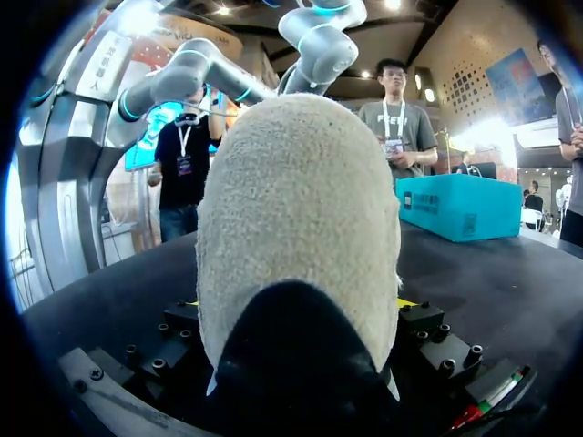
Q: Looking at this photo, what's the depth of the spot at pixel 281,67? Round it. Tell me briefly.
A: Somewhere near 4.69 m.
Q: Is the spot at pixel 432,195 in excess of 0.58 m from the lens?
A: no
Q: Can you see whether the spot at pixel 413,226 or the spot at pixel 420,269 is farther from the camera? Answer in a sentence.
A: I'd go with the spot at pixel 413,226.
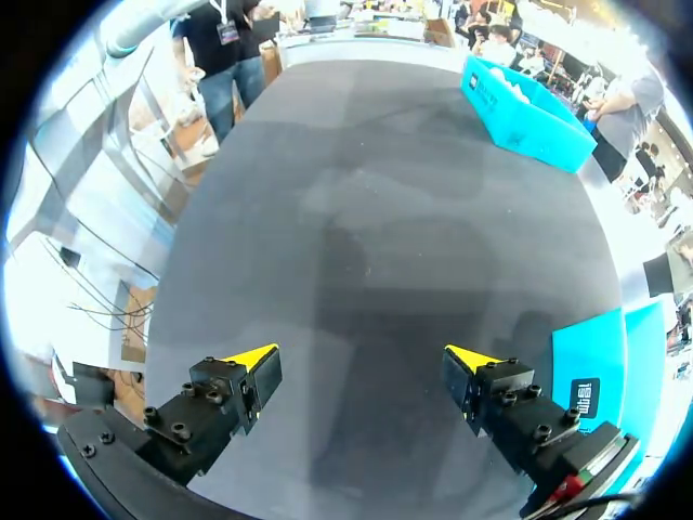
Q: Looking at this photo, what's the depth of the spot at pixel 415,456? Round it. Tell me briefly.
A: Somewhere near 0.20 m.
Q: Is the spot at pixel 535,225 in excess of 0.1 m from the lens?
A: yes
Q: Can you see whether the spot at pixel 349,91 or the spot at pixel 485,295 is farther from the camera? Answer in a sentence.
A: I'd go with the spot at pixel 349,91.
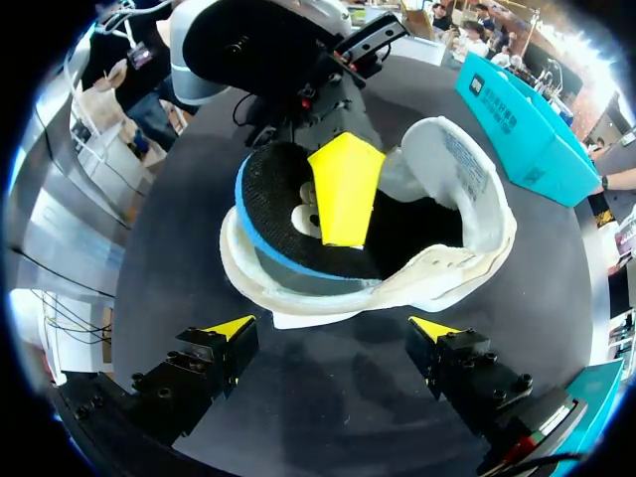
Q: Looking at this photo, what's the depth of the spot at pixel 313,154? Round it. Tell me briefly.
A: Somewhere near 0.07 m.
Q: Is the spot at pixel 325,107 in excess of 0.04 m from the lens?
A: yes
Q: Can you see whether the spot at pixel 192,202 or the spot at pixel 329,95 is farther from the camera? Answer in a sentence.
A: I'd go with the spot at pixel 192,202.
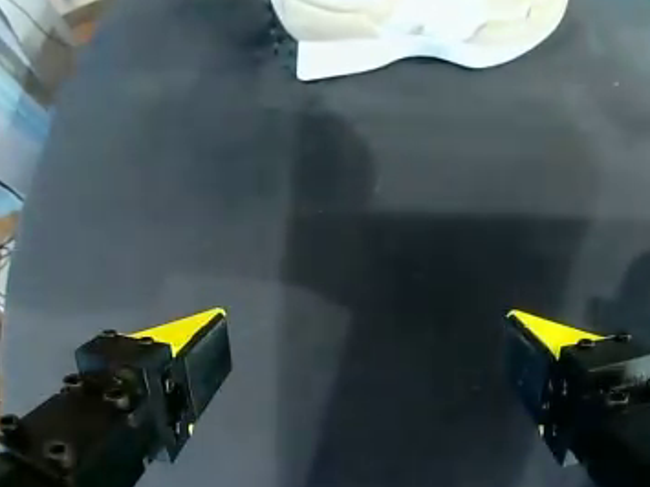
Q: Looking at this photo, what's the depth of the spot at pixel 442,381? Round it. Tell me briefly.
A: Somewhere near 0.25 m.
Q: Is the spot at pixel 105,54 in excess of 0.6 m from the lens?
A: no
Q: Can you see whether the spot at pixel 216,268 or the spot at pixel 218,66 is farther from the camera? Answer in a sentence.
A: I'd go with the spot at pixel 218,66.
